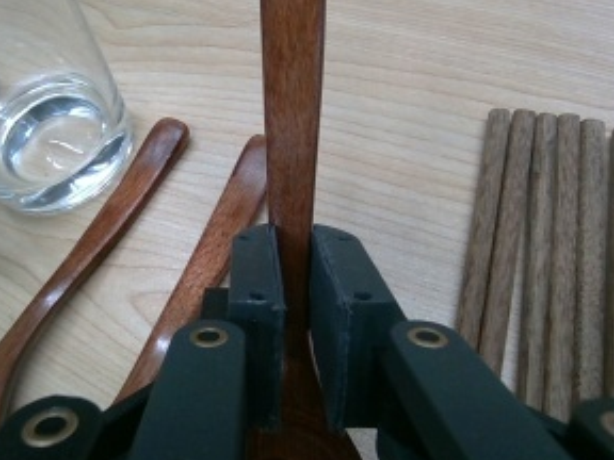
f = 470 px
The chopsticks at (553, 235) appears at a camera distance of 6 inches.
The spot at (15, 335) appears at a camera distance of 5 inches.
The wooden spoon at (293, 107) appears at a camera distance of 3 inches.
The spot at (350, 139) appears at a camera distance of 7 inches.
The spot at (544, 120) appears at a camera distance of 7 inches.
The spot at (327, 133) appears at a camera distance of 7 inches.
